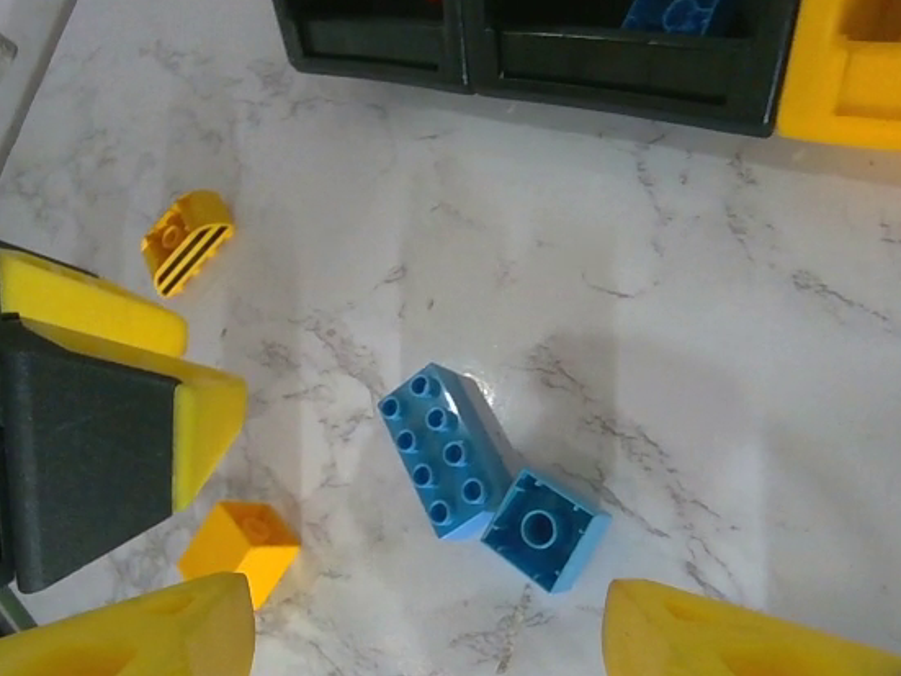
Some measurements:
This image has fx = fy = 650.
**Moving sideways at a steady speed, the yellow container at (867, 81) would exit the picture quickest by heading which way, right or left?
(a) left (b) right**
(b)

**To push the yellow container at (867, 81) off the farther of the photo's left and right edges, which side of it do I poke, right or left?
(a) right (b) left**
(a)

